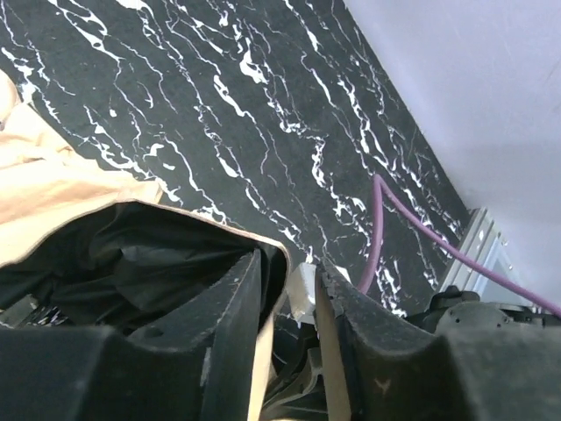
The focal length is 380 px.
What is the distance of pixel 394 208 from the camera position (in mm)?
553

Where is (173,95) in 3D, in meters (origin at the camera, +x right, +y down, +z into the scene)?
(-0.108, -0.117, 0.387)

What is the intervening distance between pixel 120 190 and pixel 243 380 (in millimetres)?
226

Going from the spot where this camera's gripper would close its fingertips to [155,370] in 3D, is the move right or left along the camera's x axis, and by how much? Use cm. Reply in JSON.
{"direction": "left", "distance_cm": 1.7}

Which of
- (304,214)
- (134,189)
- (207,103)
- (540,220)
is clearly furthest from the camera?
(540,220)

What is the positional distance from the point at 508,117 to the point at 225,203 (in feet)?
1.495

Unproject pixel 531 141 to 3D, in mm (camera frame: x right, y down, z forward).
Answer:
(384, -105, 564)

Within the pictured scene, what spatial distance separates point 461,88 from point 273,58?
306 millimetres

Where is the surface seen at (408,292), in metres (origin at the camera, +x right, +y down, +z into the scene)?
(0.185, 0.118, 0.538)

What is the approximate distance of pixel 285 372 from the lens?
13.73 inches

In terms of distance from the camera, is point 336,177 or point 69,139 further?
point 336,177

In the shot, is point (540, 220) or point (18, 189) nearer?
point (18, 189)

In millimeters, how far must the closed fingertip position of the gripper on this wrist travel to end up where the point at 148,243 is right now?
146

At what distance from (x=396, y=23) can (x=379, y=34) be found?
30mm

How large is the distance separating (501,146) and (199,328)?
0.650 meters

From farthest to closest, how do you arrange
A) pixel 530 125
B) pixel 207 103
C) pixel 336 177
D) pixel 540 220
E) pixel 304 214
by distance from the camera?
pixel 540 220 > pixel 530 125 > pixel 336 177 > pixel 304 214 > pixel 207 103

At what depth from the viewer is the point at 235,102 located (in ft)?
1.405

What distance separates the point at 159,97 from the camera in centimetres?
37.8

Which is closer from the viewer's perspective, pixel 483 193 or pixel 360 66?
pixel 360 66

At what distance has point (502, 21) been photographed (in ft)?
1.615

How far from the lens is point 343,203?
1.621ft

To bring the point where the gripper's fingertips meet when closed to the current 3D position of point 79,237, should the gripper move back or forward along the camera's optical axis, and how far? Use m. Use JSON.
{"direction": "forward", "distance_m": 0.117}

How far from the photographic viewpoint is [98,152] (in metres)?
0.336

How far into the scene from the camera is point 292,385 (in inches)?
13.10

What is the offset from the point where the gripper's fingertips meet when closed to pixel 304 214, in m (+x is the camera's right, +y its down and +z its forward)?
(0.027, -0.014, 0.305)

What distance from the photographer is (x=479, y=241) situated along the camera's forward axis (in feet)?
2.197

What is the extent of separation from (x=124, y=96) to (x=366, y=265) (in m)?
0.329
